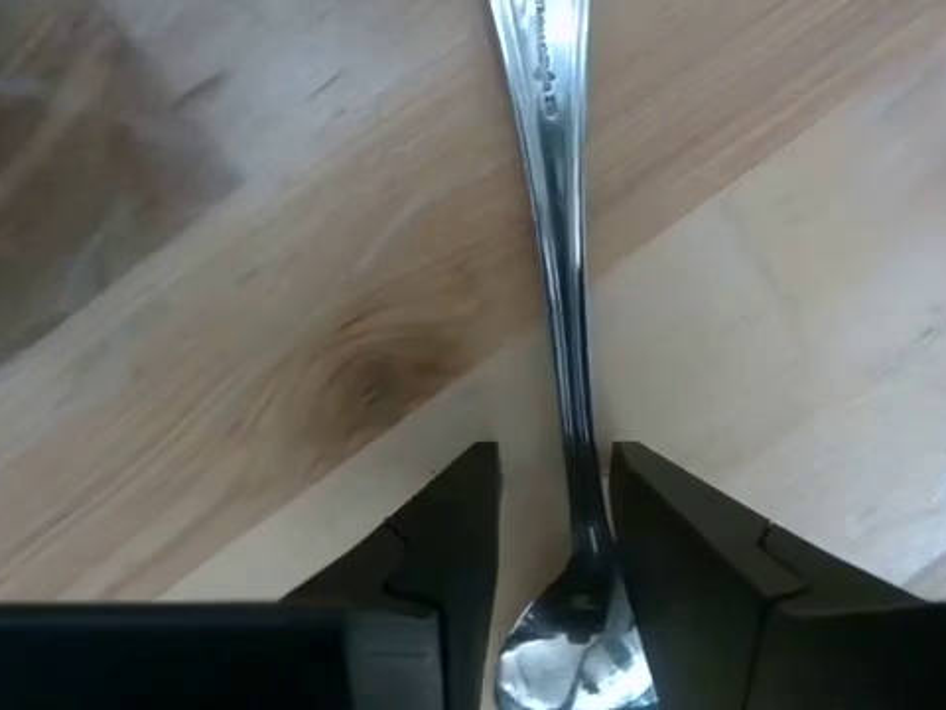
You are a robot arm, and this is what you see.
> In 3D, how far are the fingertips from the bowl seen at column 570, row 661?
3.5 centimeters
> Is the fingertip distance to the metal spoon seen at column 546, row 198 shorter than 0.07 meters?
yes
